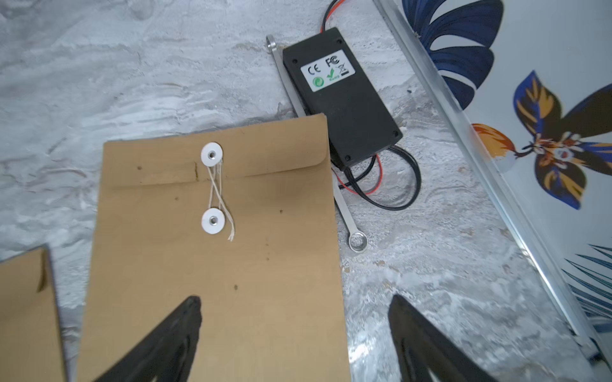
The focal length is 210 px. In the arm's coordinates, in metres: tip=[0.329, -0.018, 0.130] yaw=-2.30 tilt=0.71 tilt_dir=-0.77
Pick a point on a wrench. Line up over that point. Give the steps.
Wrench: at (355, 243)
Where the gripper would land: (293, 273)
Offset right in the picture ≈ 0.065 m
Offset up in the picture ≈ 0.028 m
Picture right, in the arm's axes = (cos(yaw), sin(yaw)) = (cos(-2.30), sin(-2.30)) = (-0.666, -0.746)
Picture up, in the arm's axes = (-sin(yaw), cos(yaw)) = (0.746, -0.666)
Move = offset right * picture right + offset up * picture up = 0.065 * (-0.666, -0.746) + 0.028 * (0.746, -0.666) = (-0.022, -0.067) m
Goal = tip + move = (0.329, -0.018) + (-0.022, -0.067) = (0.307, -0.085) m
Distance to move = sqrt((-0.022)^2 + (-0.067)^2) = 0.071 m
Lined up already (within 0.02 m)? 0.071 >= 0.02, so no
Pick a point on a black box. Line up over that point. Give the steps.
Black box: at (341, 99)
Where the gripper would land: (293, 273)
Offset right in the picture ≈ 0.049 m
Offset up in the picture ≈ 0.166 m
Picture right, in the arm's axes = (cos(yaw), sin(yaw)) = (cos(-2.30), sin(-2.30)) = (-0.666, -0.746)
Picture up, in the arm's axes = (-sin(yaw), cos(yaw)) = (0.746, -0.666)
Move = offset right * picture right + offset up * picture up = 0.049 * (-0.666, -0.746) + 0.166 * (0.746, -0.666) = (0.091, -0.147) m
Goal = tip + move = (0.329, -0.018) + (0.091, -0.147) = (0.420, -0.165) m
Distance to move = sqrt(0.091^2 + (-0.147)^2) = 0.173 m
Lined up already (within 0.02 m)? 0.173 >= 0.02, so no
